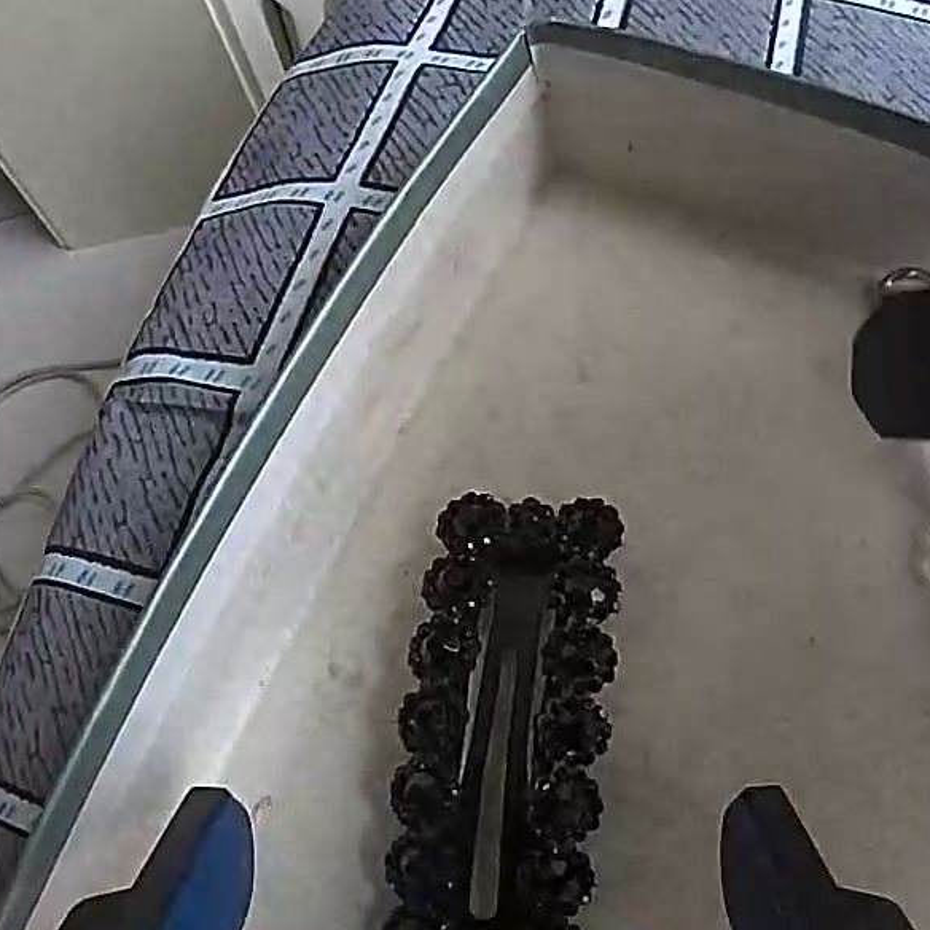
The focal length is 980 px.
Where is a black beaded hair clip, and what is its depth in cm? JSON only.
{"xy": [505, 726], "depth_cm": 13.4}
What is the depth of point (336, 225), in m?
0.180
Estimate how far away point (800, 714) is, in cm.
13.6
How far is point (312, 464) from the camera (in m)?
0.143
